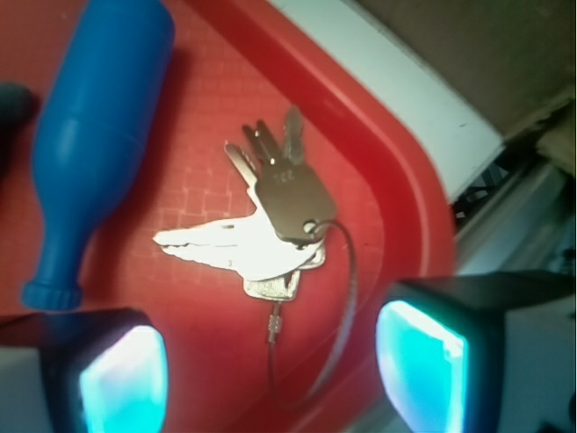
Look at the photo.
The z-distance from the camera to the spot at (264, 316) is four inches.
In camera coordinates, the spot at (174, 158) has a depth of five inches.
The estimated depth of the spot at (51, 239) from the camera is three inches.
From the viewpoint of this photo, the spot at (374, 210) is four inches away.
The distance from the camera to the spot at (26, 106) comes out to five inches.
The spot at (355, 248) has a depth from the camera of four inches.
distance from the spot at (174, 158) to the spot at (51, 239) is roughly two inches
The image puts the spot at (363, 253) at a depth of four inches.
